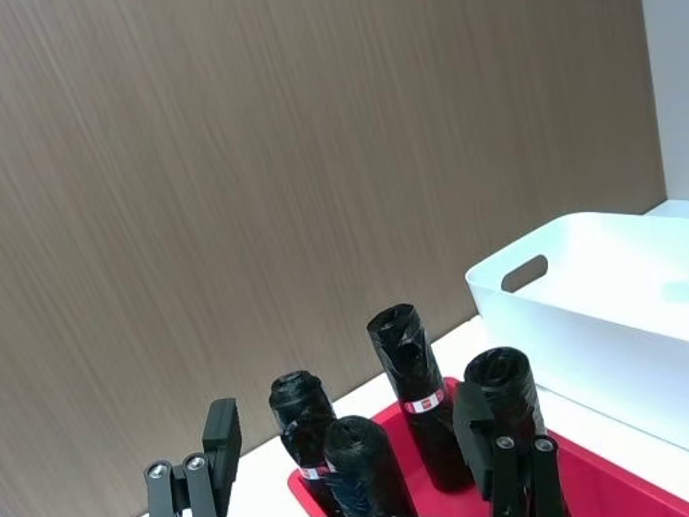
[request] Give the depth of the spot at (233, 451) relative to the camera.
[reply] 0.172 meters
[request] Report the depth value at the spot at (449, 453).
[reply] 0.443 meters
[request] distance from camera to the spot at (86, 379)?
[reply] 0.506 meters
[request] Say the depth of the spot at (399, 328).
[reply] 0.420 meters
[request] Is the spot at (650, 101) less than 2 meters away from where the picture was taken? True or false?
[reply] true
